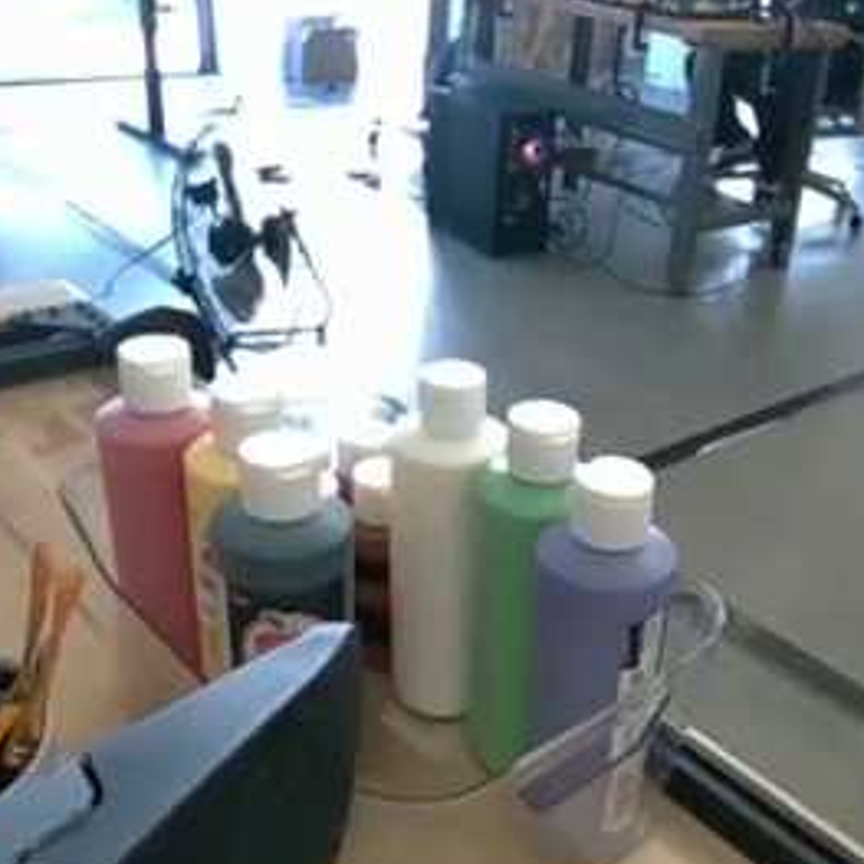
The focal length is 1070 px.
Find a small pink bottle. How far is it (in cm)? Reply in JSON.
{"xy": [156, 415], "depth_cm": 42.1}
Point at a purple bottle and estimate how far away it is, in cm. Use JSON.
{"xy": [602, 553], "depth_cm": 36.6}
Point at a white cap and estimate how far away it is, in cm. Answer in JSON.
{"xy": [615, 484], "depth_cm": 36.1}
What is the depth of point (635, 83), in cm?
364.7
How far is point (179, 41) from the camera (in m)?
4.735
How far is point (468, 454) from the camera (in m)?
0.427
